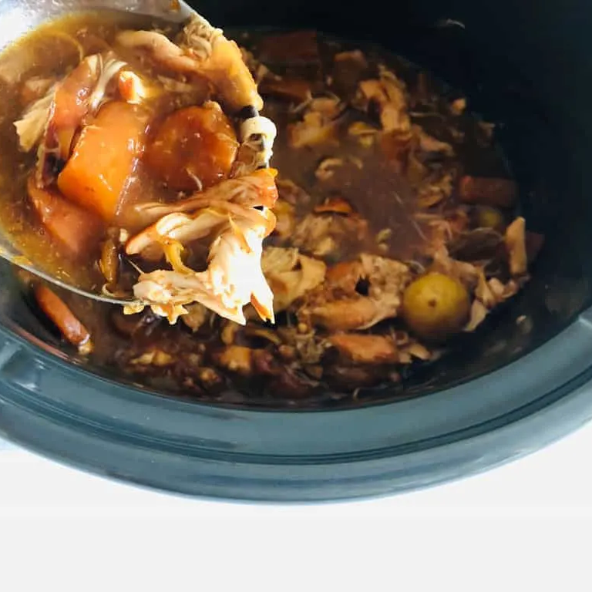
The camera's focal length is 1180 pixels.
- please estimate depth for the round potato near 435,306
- Approximately 45.4 cm.
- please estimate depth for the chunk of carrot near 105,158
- Approximately 39.8 cm.
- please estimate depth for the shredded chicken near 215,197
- Approximately 40.5 cm.
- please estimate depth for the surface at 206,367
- Approximately 44.3 cm.
